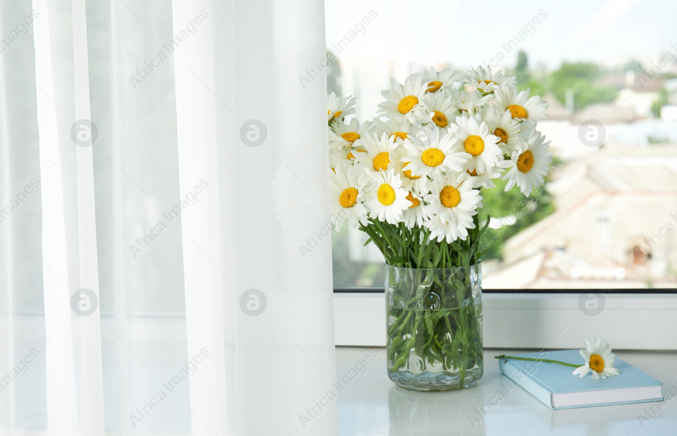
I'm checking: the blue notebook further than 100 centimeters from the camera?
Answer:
yep
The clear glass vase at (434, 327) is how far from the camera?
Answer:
About 129.4 centimeters.
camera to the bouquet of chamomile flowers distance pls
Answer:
It's about 119.0 centimeters away.
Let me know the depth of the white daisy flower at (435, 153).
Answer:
Looks like 119.1 centimeters.
